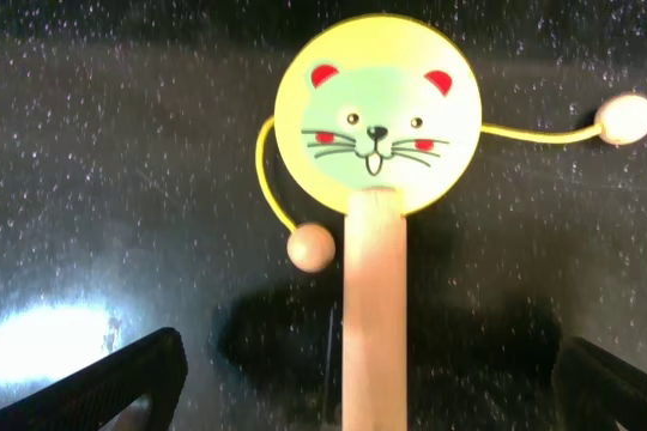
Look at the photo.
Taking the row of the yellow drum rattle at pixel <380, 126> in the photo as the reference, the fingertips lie below it.
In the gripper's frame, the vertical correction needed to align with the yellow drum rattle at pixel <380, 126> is 4.9 cm up.
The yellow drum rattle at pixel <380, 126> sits 5.3 cm from the gripper's fingertips.
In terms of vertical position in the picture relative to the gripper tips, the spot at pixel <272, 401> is further down.
